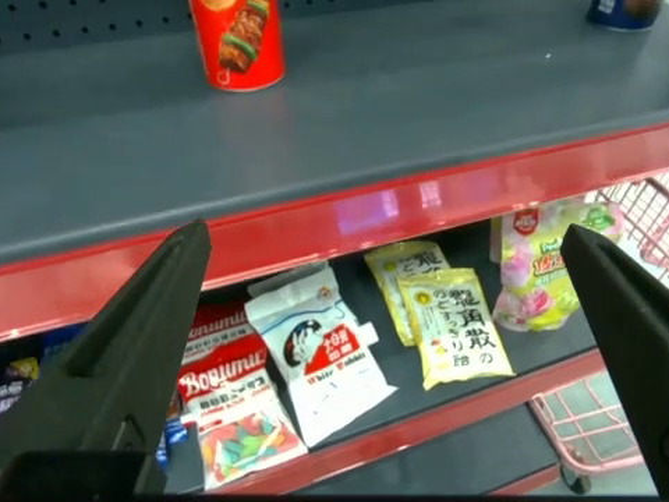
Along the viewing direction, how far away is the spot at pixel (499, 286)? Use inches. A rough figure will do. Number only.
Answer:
29
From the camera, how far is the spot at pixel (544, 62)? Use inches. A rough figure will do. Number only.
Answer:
16
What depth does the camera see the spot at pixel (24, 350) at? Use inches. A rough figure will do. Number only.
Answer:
26
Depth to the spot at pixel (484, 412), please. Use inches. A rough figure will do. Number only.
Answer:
25
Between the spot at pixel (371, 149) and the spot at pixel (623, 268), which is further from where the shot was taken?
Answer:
spot at pixel (371, 149)
